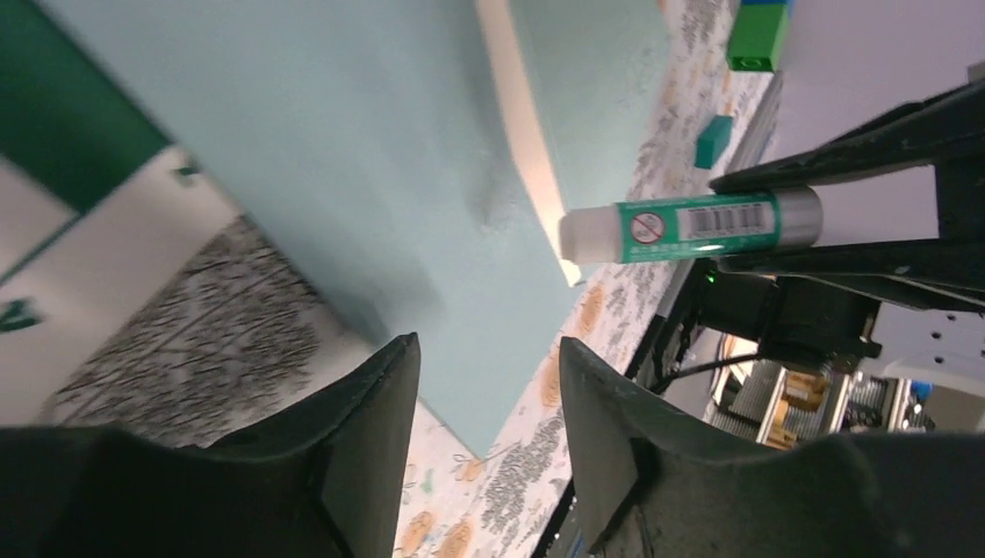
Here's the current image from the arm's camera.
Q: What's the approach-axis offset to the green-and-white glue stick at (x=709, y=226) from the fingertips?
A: Approx. 2.7cm.
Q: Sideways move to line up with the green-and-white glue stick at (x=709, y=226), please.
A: For the green-and-white glue stick at (x=709, y=226): 6.6cm right.
